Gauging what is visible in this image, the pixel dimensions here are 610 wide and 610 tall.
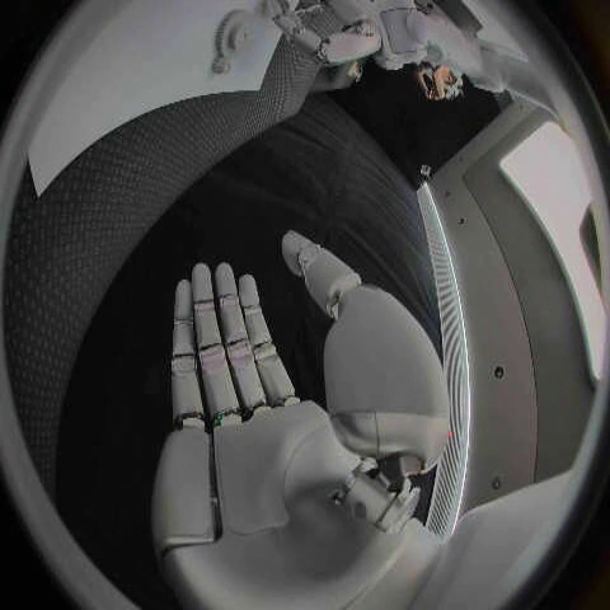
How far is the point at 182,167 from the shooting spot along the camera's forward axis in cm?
19.4

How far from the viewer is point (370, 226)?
1.24 m

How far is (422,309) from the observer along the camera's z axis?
134.5 centimetres

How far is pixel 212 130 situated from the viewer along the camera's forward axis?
8.18 inches

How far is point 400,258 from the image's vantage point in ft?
4.51

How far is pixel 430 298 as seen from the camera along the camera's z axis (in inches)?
59.50

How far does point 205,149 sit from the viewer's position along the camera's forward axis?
22.1 cm

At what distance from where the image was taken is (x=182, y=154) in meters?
0.18

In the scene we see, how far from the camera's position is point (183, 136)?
15.9 cm
